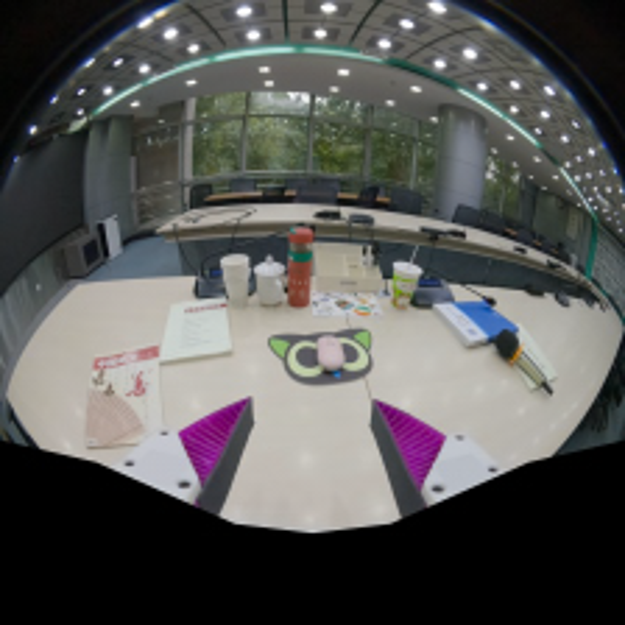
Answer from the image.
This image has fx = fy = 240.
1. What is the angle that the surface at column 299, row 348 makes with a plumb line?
90 deg
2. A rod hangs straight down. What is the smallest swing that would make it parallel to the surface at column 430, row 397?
90 deg
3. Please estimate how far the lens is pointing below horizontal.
33 deg
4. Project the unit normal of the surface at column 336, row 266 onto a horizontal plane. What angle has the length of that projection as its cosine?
52 deg
